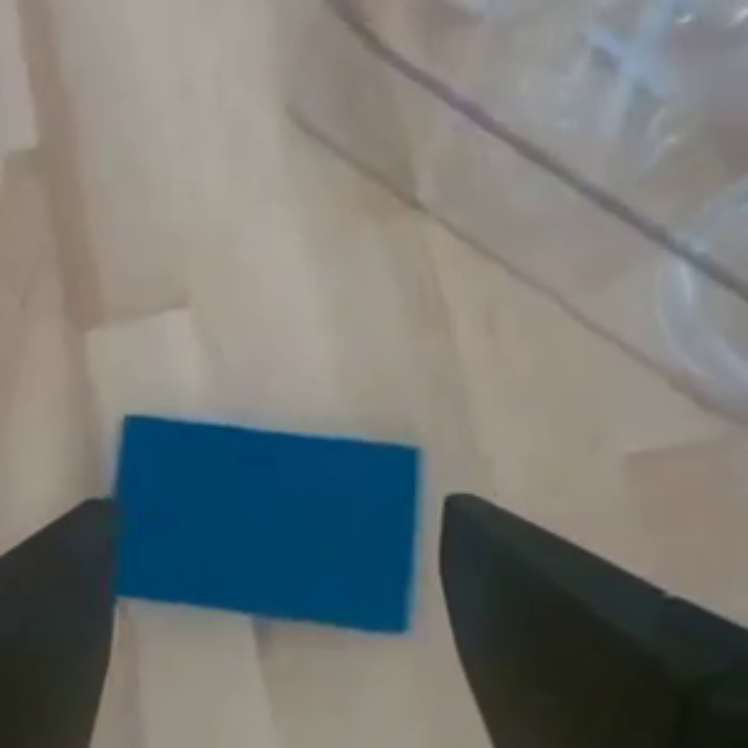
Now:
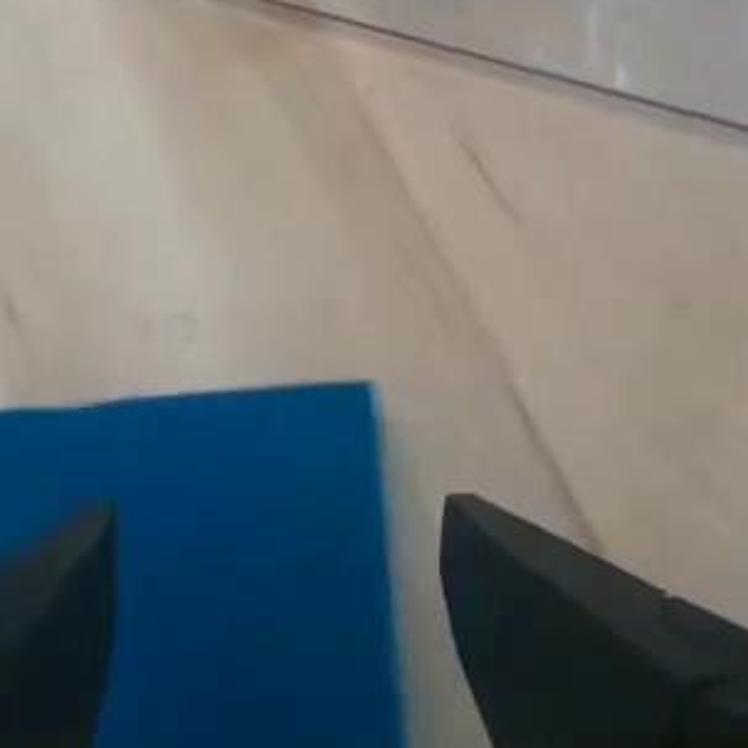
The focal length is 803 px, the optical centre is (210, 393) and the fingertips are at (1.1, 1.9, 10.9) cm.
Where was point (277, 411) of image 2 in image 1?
[371, 458]
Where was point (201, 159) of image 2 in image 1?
[336, 282]
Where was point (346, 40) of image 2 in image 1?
[434, 224]
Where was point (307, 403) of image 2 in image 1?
[386, 455]
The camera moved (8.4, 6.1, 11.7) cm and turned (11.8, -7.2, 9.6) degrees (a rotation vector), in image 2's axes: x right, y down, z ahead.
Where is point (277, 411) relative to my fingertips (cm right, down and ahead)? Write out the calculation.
In image 1: (371, 458)
Lens distortion: small
Corrected for the turn = (371, 458) rotated by (-11.8, 7.2, -9.6) degrees = (511, 595)
Parallax in x = 511 − 277 = 234 px
Pixels from centre = 511 − 210 = 301 px
Depth = (focal length × move right − pixels from centre × move ahead) / parallax = (803 × 8.4 − 301 × 11.7) / 234 = (6745.2 − 3521.7) / 234 = 3223.5 / 234 = 13.8 cm
Right of the camera = (x − centre x) × depth / focal length = (277 − 210) × 13.8 / 803 = 1.2 cm
Down from the camera = (y − centre y) × depth / focal length = (411 − 393) × 13.8 / 803 = 0.3 cm
Offset = (right, down, depth) − fingertips = (1.2, 0.3, 13.8) − (1.1, 1.9, 10.9) = (0.1, -1.6, 2.9) cm
Between the fingers? no
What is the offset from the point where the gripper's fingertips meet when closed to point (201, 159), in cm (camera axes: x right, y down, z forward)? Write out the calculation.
In image 1: (336, 282)
Lens distortion: small
Corrected for the turn = (336, 282) rotated by (-11.8, 7.2, -9.6) degrees = (433, 418)
Parallax in y = 418 − 159 = 259 px
Pixels from centre = 418 − 393 = 25 px
Depth = (focal length × move down − pixels from centre × move ahead) / parallax = (803 × 6.1 − 25 × 11.7) / 259 = (4898.3 − 292.5) / 259 = 4605.8 / 259 = 17.8 cm
Right of the camera = (x − centre x) × depth / focal length = (201 − 210) × 17.8 / 803 = -0.2 cm
Down from the camera = (y − centre y) × depth / focal length = (159 − 393) × 17.8 / 803 = -5.2 cm
Offset = (right, down, depth) − fingertips = (-0.2, -5.2, 17.8) − (1.1, 1.9, 10.9) = (-1.3, -7.1, 6.9) cm
Between the fingers? no
